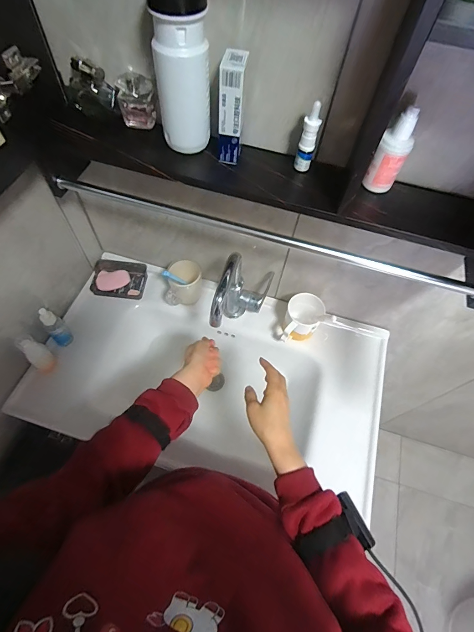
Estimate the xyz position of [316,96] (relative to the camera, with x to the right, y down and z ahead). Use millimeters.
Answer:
(109, -302, 457)

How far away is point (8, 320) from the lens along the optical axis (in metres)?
0.67

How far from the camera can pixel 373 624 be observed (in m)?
0.33

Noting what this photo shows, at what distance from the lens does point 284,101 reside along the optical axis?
1.561ft

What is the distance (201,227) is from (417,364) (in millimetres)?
718

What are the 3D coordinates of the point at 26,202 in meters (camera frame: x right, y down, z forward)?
(-0.403, -0.217, 0.635)

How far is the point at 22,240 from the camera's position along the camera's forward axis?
2.172ft

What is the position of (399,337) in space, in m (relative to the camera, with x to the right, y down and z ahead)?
(0.424, 0.057, 0.869)

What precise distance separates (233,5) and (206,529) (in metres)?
0.59

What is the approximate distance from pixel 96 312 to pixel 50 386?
0.20 meters

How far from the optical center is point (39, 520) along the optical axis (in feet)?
0.91

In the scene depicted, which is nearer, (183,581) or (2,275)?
(183,581)

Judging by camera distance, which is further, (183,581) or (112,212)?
(112,212)

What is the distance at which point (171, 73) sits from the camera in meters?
0.42

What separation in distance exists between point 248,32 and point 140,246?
20.96 inches

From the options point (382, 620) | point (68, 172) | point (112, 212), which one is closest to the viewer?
point (382, 620)

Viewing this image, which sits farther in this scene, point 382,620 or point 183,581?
point 382,620

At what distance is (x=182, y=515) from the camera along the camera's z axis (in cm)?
33.2

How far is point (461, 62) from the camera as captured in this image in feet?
1.27

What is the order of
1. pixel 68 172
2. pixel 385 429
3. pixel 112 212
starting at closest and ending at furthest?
1. pixel 68 172
2. pixel 112 212
3. pixel 385 429

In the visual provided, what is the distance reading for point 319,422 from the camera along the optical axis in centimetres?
75.2

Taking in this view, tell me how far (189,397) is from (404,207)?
0.48m

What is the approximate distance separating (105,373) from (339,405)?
22.14 inches
